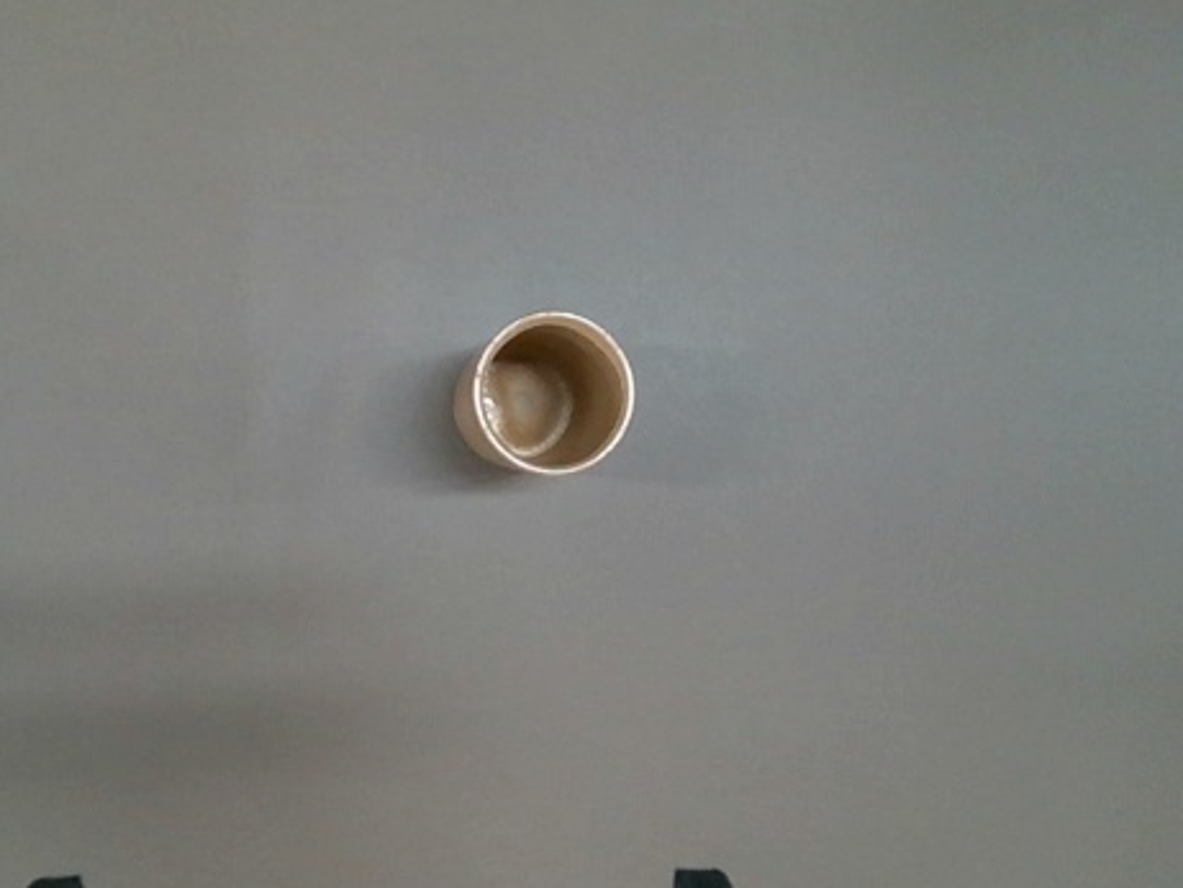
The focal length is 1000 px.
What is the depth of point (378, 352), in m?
0.613
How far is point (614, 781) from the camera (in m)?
0.648
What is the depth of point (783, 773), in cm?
65.5
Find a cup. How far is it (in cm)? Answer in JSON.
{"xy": [547, 396], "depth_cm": 61.4}
